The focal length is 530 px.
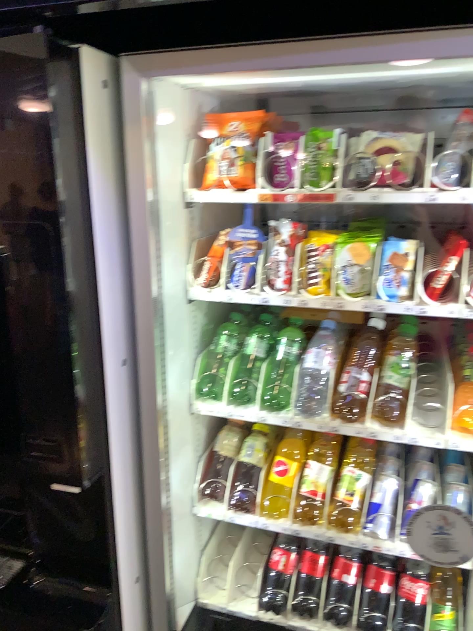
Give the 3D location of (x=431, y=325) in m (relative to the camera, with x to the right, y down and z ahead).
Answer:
(0.53, 0.05, 1.42)

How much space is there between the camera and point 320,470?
1234 mm

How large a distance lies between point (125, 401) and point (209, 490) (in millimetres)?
380

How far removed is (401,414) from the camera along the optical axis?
138cm

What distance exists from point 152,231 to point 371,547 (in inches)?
33.6

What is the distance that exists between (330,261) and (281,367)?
305mm

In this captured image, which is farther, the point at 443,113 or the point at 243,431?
the point at 243,431

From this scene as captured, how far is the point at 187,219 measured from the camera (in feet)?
3.69

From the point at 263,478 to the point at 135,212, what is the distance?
696mm

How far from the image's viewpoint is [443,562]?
969mm

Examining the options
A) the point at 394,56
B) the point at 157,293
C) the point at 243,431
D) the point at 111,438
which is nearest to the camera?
the point at 394,56

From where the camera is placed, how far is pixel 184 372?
4.04ft

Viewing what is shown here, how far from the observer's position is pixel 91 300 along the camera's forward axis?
0.94 meters

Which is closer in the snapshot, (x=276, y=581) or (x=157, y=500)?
(x=157, y=500)

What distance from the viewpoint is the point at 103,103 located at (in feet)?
3.06

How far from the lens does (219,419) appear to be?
1.35 m

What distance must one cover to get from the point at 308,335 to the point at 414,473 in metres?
0.44

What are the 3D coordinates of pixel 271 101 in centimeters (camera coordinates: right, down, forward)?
(8, -45, 114)

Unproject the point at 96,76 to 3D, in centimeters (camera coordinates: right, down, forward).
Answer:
(-24, -40, 90)

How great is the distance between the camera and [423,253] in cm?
109

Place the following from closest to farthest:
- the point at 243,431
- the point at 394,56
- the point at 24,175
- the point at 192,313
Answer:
1. the point at 394,56
2. the point at 24,175
3. the point at 192,313
4. the point at 243,431

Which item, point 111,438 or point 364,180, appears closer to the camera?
point 364,180

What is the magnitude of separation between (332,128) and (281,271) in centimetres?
36
